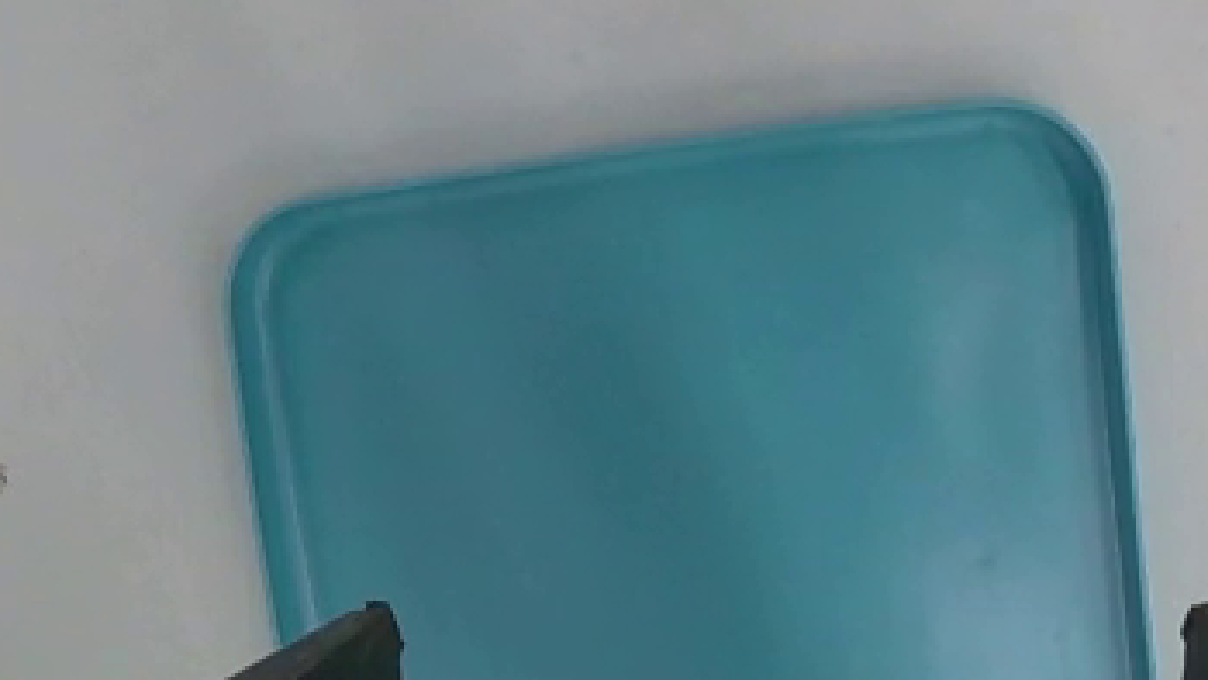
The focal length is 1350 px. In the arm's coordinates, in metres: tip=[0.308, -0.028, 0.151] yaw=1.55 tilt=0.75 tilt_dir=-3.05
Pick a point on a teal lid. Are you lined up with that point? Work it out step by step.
Teal lid: at (688, 560)
Spot straight below the gripper: (869, 458)
Gap right in the picture ~ -0.041 m
Gap up in the picture ~ -0.023 m
Picture right, in the arm's axes = (cos(yaw), sin(yaw)) = (cos(1.55), sin(1.55)) = (0.021, 1.000)
Picture up, in the arm's axes = (-sin(yaw), cos(yaw)) = (-1.000, 0.021)
Move = gap right * picture right + gap up * picture up = -0.041 * (0.021, 1.000) + (-0.023) * (-1.000, 0.021) = (0.022, -0.041) m
Goal = tip + move = (0.308, -0.028) + (0.022, -0.041) = (0.330, -0.069) m
Length of the move = sqrt(0.022**2 + (-0.041)**2) = 0.047 m
Lined up (within 0.02 m)? 0.047 >= 0.02, so no
